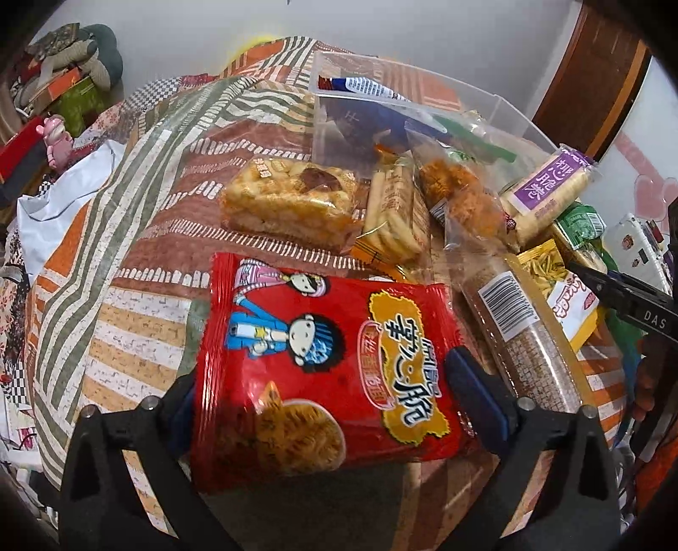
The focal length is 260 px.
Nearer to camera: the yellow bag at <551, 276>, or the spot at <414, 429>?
The spot at <414, 429>.
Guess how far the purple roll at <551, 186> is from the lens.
About 146 millimeters.
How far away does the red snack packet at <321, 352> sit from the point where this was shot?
About 81 millimeters.
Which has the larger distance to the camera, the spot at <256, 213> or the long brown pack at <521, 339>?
The spot at <256, 213>.
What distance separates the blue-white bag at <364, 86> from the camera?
About 146 millimeters.
